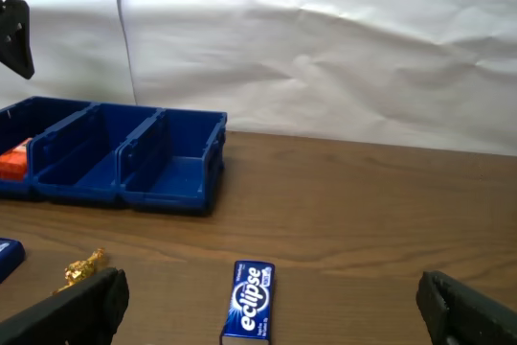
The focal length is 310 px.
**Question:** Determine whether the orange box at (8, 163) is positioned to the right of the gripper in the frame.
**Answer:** no

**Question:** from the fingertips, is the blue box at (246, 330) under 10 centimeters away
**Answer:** no

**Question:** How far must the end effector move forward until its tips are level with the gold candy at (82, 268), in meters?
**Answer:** 0.13 meters

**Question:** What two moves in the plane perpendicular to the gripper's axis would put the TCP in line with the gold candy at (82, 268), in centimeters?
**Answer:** left 18 centimeters, down 14 centimeters

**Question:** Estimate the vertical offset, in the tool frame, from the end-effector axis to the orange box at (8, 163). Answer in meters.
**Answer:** down 0.09 meters

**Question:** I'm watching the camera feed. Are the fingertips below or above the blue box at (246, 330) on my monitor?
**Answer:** above

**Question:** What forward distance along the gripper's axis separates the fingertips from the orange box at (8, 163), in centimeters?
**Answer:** 26 centimeters

